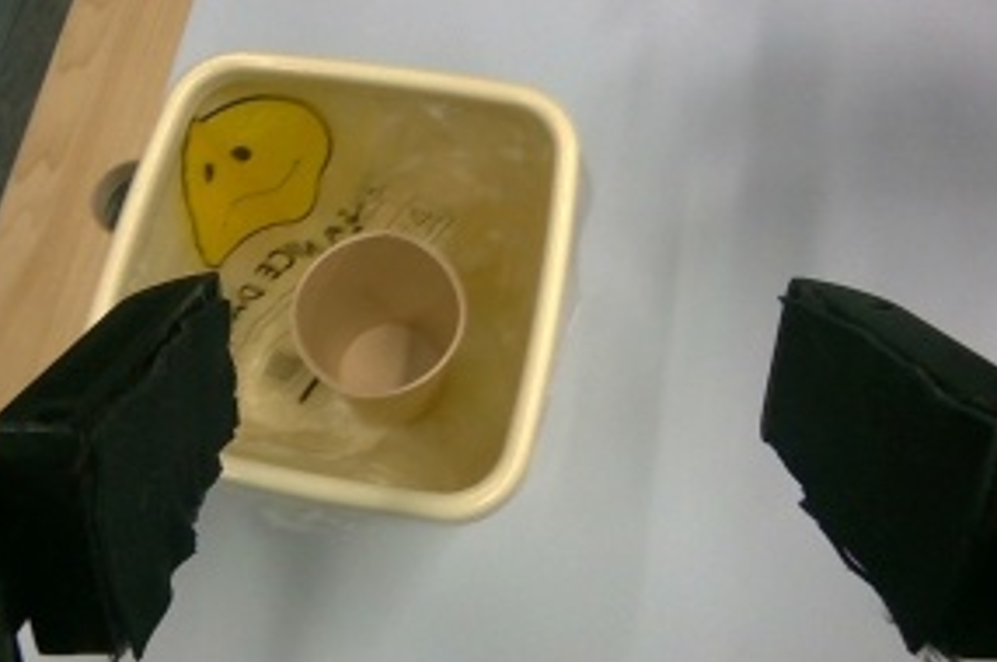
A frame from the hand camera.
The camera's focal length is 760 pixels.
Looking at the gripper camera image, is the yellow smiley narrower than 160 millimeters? yes
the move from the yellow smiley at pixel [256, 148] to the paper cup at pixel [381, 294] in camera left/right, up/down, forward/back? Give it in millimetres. right 49, then down 61, then forward 53
